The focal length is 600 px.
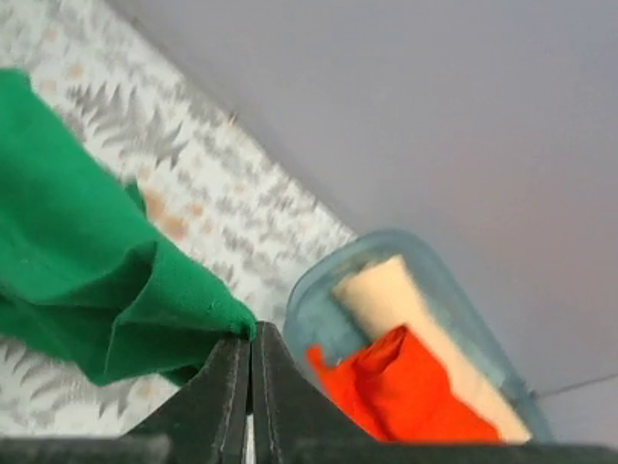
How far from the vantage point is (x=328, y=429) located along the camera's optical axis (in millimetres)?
82

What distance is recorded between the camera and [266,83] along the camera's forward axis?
76.1 centimetres

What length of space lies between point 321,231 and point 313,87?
18.3 centimetres

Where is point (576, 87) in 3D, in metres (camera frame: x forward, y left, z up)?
(0.585, -0.248, 0.134)

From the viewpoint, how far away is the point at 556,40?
56.9 centimetres

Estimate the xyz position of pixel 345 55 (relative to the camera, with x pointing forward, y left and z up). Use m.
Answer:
(0.684, -0.040, 0.196)

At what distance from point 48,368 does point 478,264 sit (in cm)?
51.4

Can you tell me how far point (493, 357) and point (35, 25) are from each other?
71.3 cm

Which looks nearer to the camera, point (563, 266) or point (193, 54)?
point (563, 266)

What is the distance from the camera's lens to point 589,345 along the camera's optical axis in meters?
0.750

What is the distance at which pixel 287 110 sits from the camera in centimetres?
77.0

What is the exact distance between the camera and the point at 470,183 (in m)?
0.701

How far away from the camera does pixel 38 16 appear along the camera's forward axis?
72.3 centimetres

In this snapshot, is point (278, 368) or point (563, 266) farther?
point (563, 266)

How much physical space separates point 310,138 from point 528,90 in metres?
0.271

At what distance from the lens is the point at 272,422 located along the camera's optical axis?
0.084m
